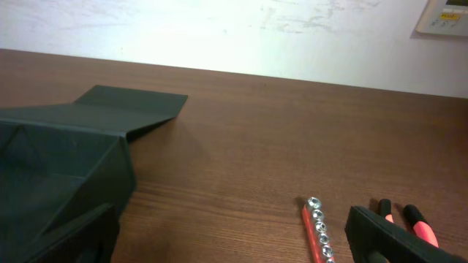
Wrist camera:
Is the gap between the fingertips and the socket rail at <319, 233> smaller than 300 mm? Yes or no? Yes.
